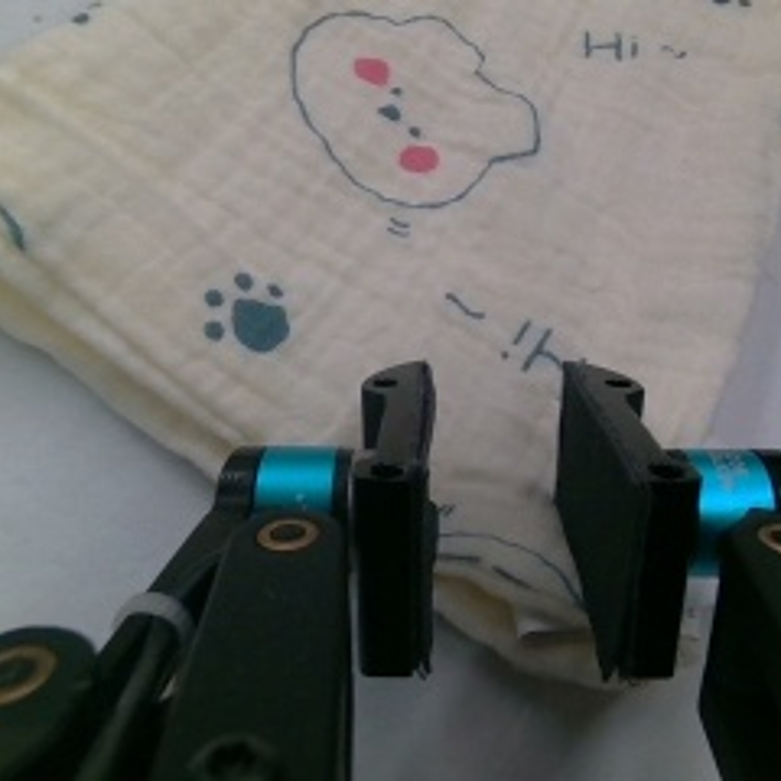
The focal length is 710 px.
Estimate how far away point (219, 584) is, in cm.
6.1
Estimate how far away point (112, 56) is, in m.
0.130
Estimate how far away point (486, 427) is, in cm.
10.3
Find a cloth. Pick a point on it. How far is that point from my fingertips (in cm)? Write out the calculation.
Where the fingertips would meet: at (487, 437), depth ≈ 11.4 cm
Cloth: at (261, 200), depth ≈ 12.9 cm
Ahead = object depth − fingertip depth = 12.9 − 11.4 = 1.5 cm
Right of the fingertips ≈ -4.0 cm
Down from the fingertips ≈ -4.2 cm
Distance = √(ahead² + right² + down²) = √(1.5² + (-4.0)² + (-4.2)²) = 6.0 cm
